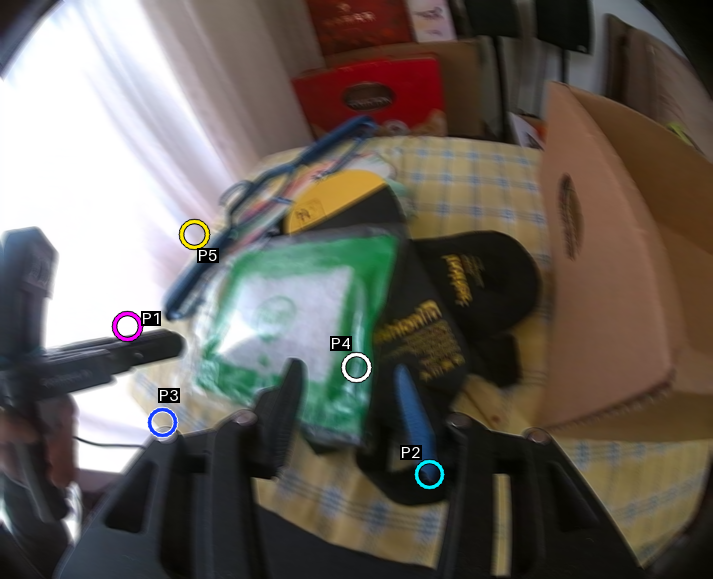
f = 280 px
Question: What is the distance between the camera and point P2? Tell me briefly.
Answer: It's about 61 millimeters away.

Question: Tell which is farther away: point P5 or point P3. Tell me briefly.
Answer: Point P5, by depth.

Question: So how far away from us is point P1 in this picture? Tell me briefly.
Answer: Around 404 millimeters.

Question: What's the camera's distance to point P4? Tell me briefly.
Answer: Roughly 141 millimeters from the viewpoint.

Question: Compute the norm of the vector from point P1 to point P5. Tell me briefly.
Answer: Straight line: 230 millimeters.

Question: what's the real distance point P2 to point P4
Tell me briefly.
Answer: Best guess: 82 millimeters.

